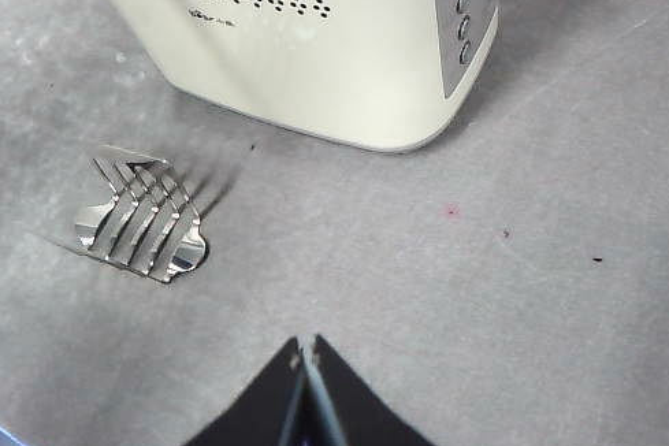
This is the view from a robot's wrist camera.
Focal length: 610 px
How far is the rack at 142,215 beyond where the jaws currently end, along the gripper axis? Roughly 33.3 centimeters.
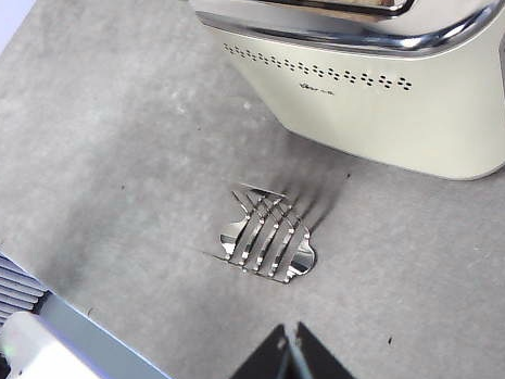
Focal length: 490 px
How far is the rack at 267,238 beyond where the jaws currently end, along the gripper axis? Roughly 35.3 centimeters.
